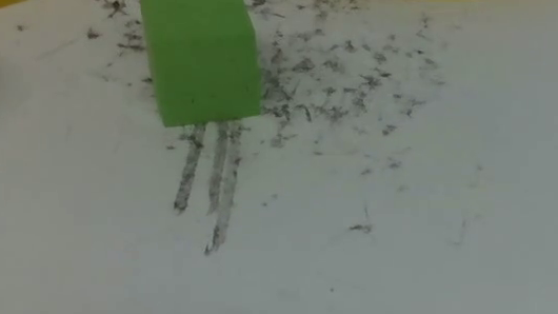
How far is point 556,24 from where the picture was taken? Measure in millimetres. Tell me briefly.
The camera is 403 mm from point 556,24.
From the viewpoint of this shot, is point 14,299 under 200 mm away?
no
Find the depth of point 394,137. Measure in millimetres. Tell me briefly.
344 mm from the camera.
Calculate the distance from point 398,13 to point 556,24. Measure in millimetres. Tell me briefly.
approx 68 mm
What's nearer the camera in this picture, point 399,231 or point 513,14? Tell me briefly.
It looks like point 399,231 is nearer.
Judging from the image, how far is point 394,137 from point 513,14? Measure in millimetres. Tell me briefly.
Roughly 104 mm.
